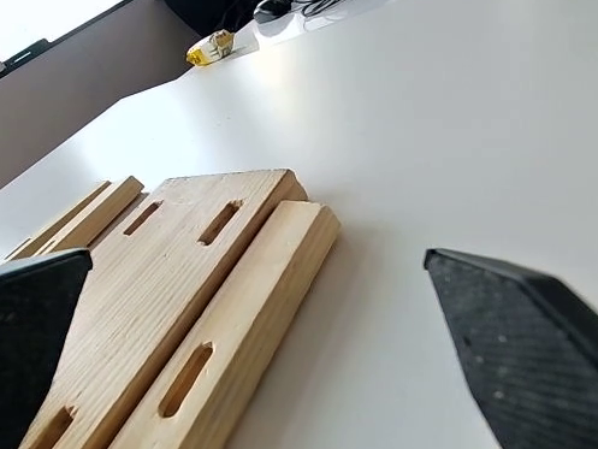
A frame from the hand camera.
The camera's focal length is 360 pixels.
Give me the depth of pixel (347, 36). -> around 47.2 cm
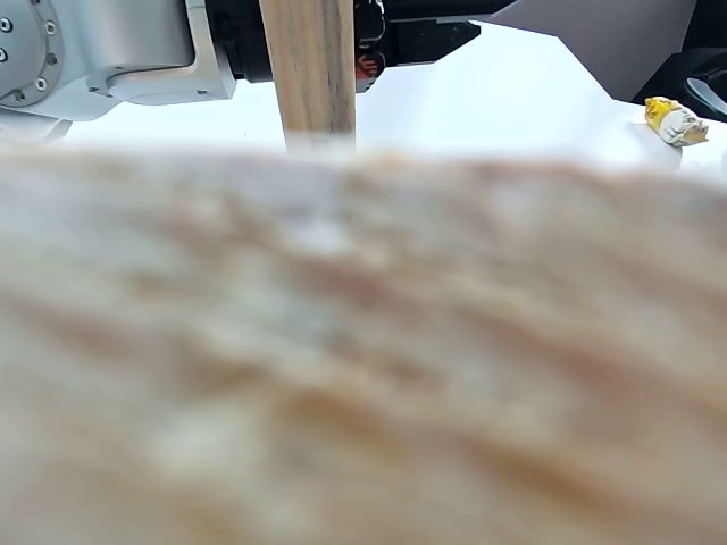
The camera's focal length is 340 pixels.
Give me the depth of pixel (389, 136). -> around 39.4 cm
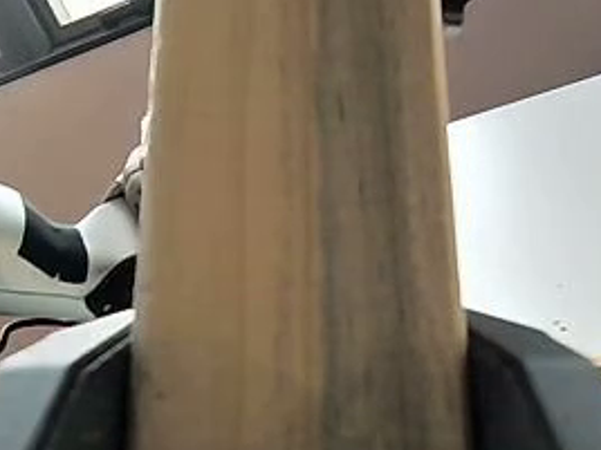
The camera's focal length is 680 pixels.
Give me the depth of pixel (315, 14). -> around 10.0 cm
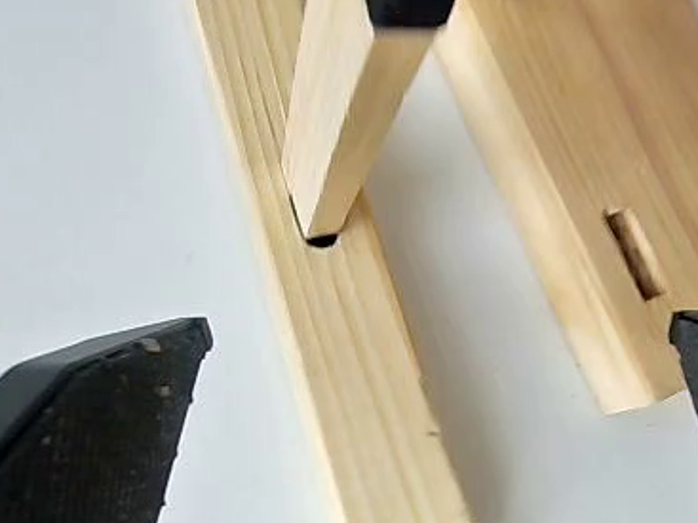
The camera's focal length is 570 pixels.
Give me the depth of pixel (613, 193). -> around 20.8 cm
